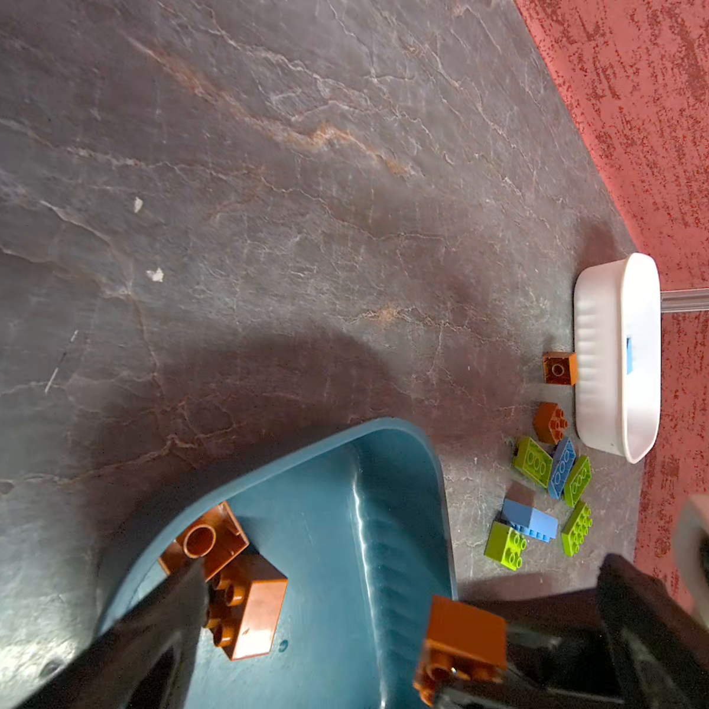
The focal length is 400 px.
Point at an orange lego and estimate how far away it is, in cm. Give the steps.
Pixel: (463, 646)
Endpoints: (423, 648), (506, 667)
Apparent size = √((506 − 423)² + (667 − 648)²) = 85 px
Physical size ≈ 3.2 cm
Distance = focal length × physical size ÷ apparent size = 400 × 3.2 ÷ 85 = 15.1 cm
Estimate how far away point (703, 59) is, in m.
0.436
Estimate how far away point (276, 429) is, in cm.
22.6
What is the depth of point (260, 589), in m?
0.183
